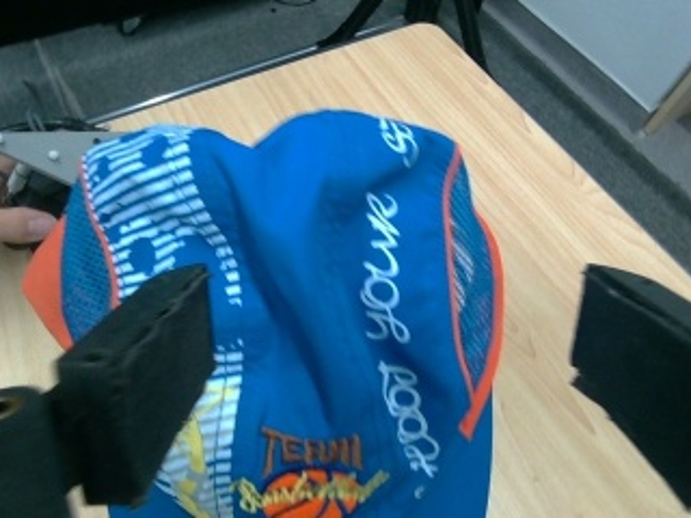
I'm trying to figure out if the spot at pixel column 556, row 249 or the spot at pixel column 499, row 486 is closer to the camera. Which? The spot at pixel column 499, row 486.
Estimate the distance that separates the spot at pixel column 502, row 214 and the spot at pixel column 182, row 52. 138.0 cm.
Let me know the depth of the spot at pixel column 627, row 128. 138.5 cm.
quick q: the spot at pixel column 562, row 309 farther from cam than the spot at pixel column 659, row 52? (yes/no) No.
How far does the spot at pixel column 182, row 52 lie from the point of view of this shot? 149.8 cm.
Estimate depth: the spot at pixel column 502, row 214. 46.3 cm.
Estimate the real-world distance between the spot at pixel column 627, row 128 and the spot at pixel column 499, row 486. 139.4 cm.
